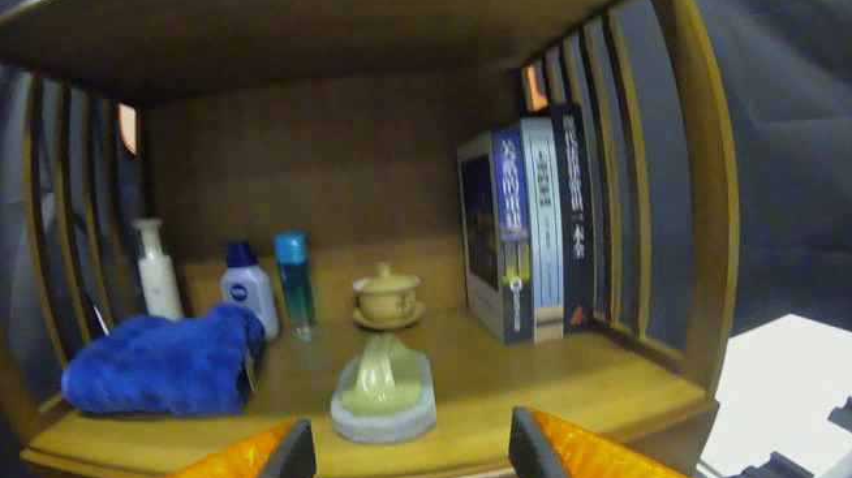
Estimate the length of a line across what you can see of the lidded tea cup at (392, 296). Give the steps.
Actual size ≈ 7.7 cm
Edges: (352, 296), (417, 296)
Size in pixels = 417 - 352 = 65 px
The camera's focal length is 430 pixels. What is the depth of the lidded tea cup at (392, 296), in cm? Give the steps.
Distance = focal length · actual size / size in pixels = 430 · 7.7 / 65 = 50.9 cm
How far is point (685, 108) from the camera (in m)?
0.242
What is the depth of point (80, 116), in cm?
33.8
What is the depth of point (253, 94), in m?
0.506
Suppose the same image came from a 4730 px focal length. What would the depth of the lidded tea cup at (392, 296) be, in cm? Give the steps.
Distance = focal length · actual size / size in pixels = 4730 · 7.7 / 65 = 560.3 cm
